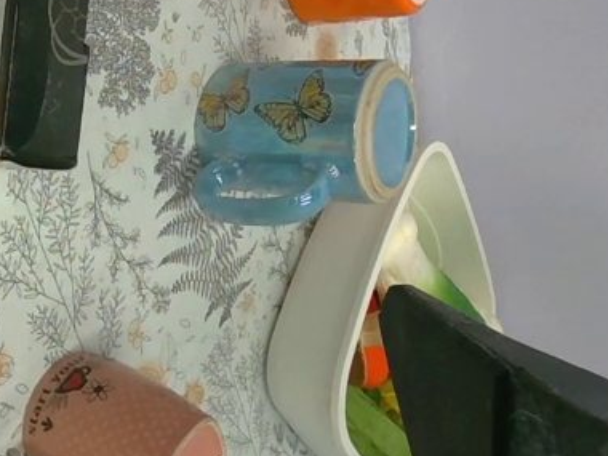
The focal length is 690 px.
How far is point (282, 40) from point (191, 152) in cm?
13.3

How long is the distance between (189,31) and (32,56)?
16.9 centimetres

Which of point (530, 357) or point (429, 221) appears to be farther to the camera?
point (429, 221)

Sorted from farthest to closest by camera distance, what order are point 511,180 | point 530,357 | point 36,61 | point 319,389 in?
1. point 511,180
2. point 319,389
3. point 36,61
4. point 530,357

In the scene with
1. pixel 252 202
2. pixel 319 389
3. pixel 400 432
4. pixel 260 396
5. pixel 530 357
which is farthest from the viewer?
pixel 400 432

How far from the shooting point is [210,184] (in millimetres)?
413

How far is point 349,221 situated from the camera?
556 mm

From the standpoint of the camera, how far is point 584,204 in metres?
0.720

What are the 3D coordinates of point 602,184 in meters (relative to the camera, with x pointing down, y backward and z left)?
(-0.041, -0.704, -0.277)

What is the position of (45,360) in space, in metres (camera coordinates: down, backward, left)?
(0.070, -0.347, 0.135)

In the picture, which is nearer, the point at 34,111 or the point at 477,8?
the point at 34,111

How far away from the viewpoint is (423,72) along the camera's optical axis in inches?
29.12

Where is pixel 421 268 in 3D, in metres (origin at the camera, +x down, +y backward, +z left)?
(0.033, -0.600, -0.095)

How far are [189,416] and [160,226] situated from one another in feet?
0.434

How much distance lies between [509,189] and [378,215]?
0.858 ft

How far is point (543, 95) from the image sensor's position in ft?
2.284

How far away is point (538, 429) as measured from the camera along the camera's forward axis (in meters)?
0.090

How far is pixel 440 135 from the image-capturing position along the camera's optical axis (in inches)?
29.85

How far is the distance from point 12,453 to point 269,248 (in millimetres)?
251

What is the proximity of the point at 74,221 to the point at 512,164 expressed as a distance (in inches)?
19.95

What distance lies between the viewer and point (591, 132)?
691 millimetres

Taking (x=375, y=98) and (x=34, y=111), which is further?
(x=375, y=98)

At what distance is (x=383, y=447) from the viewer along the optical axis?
1.983ft
